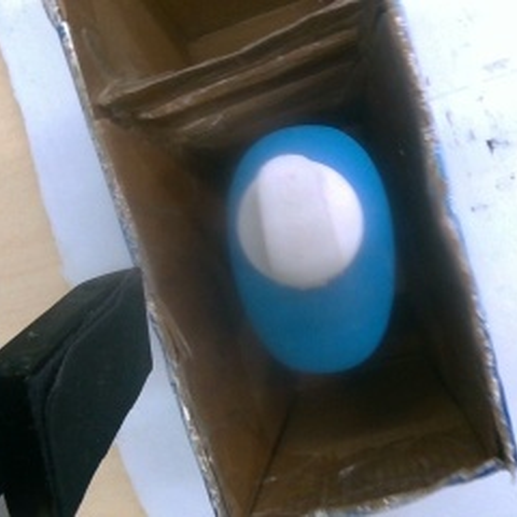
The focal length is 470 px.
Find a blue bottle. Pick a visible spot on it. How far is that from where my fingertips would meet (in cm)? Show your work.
Where the fingertips would meet: pixel (335, 289), depth ≈ 11.4 cm
Blue bottle: pixel (313, 246), depth ≈ 11.7 cm
Forward = object depth - fingertip depth = 11.7 - 11.4 = 0.3 cm
Right of the fingertips ≈ -0.5 cm
Down from the fingertips ≈ -1.1 cm
Distance = √(forward² + right² + down²) = √(0.3² + (-0.5)² + (-1.1)²) = 1.2 cm
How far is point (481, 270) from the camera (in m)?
0.303
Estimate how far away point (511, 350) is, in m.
0.303
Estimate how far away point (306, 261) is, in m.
0.119
